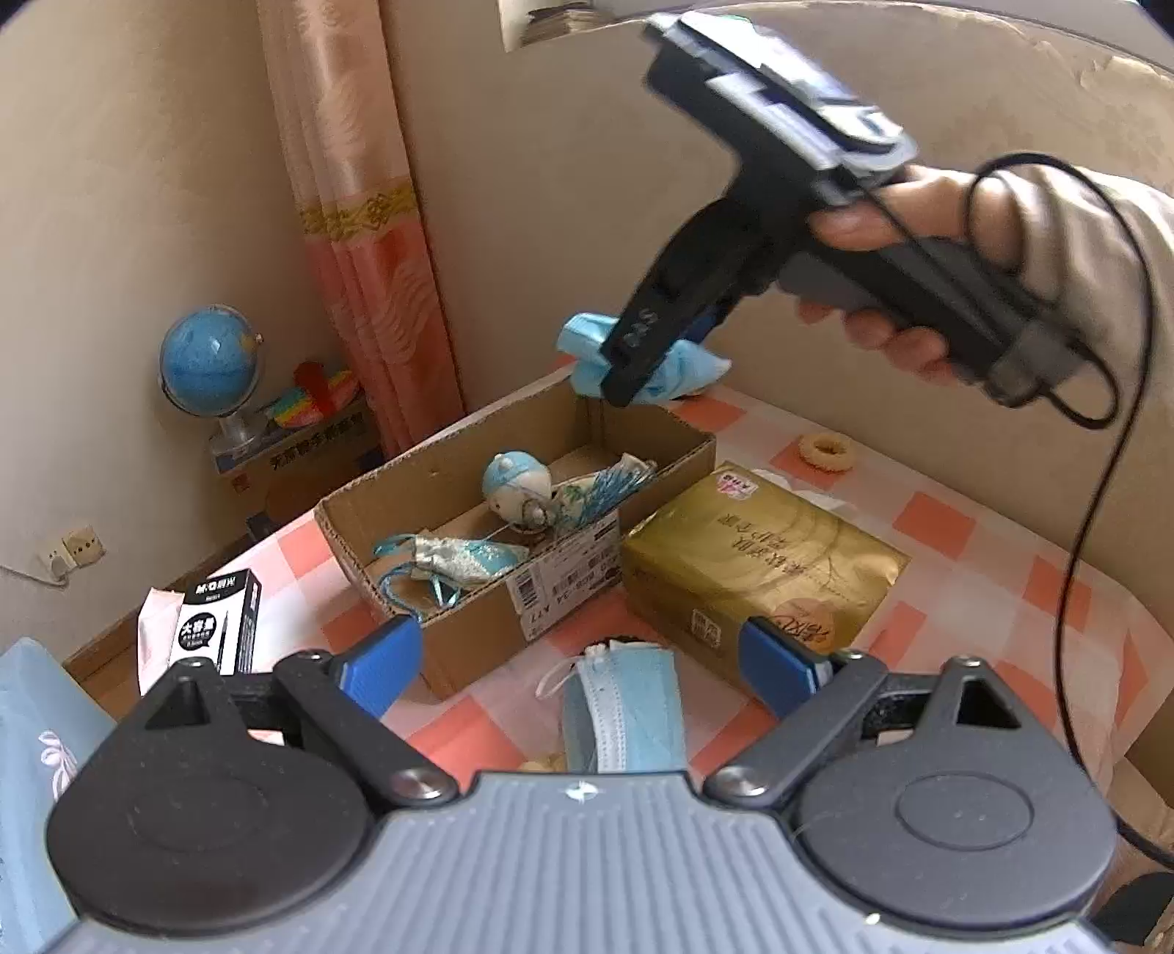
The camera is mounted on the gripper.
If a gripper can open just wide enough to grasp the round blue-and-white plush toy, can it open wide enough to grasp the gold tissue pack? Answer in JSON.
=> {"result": "no"}
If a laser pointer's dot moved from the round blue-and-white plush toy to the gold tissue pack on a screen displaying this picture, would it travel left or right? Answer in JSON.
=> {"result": "right"}
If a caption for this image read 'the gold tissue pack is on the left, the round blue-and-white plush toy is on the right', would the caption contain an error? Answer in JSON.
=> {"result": "yes"}
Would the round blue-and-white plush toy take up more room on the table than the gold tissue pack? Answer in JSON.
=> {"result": "no"}
